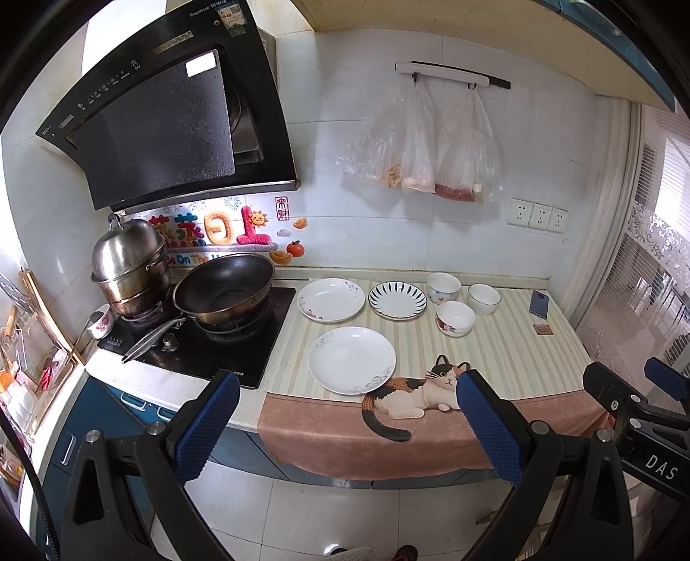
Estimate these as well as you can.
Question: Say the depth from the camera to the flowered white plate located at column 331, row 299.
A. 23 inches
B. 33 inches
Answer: B

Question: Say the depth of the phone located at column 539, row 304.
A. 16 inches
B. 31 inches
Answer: B

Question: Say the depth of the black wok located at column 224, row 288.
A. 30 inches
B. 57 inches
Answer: A

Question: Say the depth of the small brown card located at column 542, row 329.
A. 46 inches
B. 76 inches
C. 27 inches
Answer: C

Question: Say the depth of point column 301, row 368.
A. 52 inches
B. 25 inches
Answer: B

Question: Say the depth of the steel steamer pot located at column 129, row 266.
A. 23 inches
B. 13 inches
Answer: A

